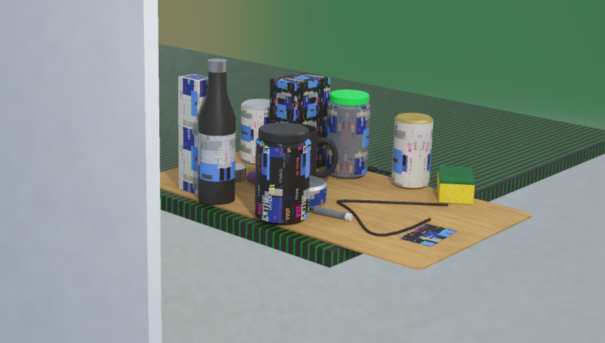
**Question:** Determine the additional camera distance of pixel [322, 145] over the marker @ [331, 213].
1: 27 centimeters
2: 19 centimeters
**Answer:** 1

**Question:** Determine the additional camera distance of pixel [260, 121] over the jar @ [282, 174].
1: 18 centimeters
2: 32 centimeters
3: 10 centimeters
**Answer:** 2

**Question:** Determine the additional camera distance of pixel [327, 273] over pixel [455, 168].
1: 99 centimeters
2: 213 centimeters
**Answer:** 2

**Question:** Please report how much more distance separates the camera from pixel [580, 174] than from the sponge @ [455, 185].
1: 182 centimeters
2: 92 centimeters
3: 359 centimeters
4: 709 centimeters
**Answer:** 3

